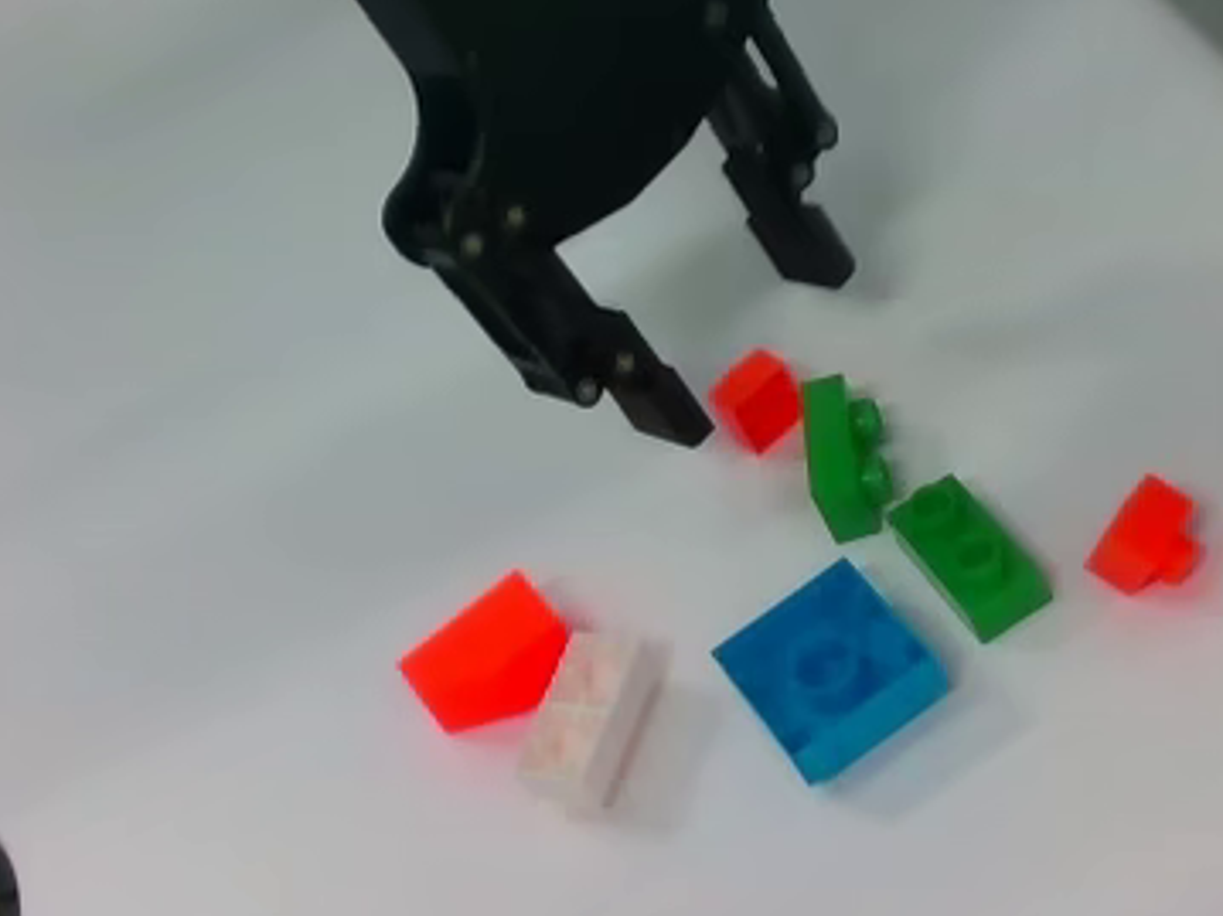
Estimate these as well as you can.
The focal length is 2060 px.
Q1. Turning the camera which way, right or left, would fail to move the blue block at (832, 672) toward the centre of the frame?
A1. left

Q2. Seen from the camera, does reaching the small red block at (485, 665) from its left put the hand between the blue block at (832, 672) and the small red block at (485, 665)?
A2. no

